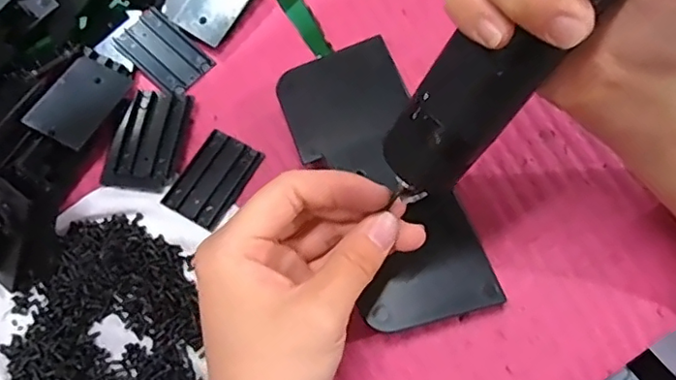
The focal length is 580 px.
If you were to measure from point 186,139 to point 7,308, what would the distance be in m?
0.132

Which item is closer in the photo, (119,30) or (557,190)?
(557,190)

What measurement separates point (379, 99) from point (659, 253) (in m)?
0.175

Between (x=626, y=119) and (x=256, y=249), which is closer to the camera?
(x=626, y=119)

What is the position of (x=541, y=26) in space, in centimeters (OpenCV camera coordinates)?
(5.8, -4.7, 16.5)

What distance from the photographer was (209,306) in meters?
0.230

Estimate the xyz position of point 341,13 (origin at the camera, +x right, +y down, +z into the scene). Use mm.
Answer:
(2, -114, 370)

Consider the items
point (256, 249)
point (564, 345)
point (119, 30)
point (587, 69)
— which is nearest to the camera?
point (587, 69)

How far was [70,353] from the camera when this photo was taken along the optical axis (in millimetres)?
295

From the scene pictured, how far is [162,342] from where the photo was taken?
0.296m

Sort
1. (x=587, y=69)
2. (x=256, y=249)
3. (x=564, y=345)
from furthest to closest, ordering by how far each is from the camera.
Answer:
(x=564, y=345)
(x=256, y=249)
(x=587, y=69)

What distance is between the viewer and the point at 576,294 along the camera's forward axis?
301 millimetres

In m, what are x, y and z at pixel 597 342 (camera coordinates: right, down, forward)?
(0.132, 0.078, 0.293)

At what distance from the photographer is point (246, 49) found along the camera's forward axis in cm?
36.3

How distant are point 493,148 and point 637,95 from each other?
0.133 metres

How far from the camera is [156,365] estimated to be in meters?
0.293

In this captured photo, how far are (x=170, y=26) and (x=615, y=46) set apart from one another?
0.265 meters

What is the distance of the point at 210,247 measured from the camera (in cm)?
23.4

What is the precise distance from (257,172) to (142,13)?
128 millimetres

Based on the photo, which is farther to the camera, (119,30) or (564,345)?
(119,30)

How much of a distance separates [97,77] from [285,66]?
0.364 feet

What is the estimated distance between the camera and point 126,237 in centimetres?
31.0

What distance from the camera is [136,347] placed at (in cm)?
30.0
